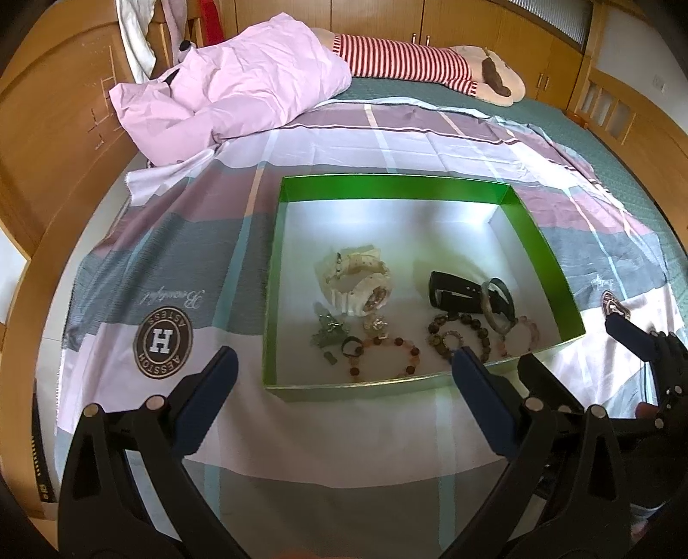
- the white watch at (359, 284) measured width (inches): 2.2
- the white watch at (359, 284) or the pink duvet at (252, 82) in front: white watch
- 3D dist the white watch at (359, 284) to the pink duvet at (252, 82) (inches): 18.3
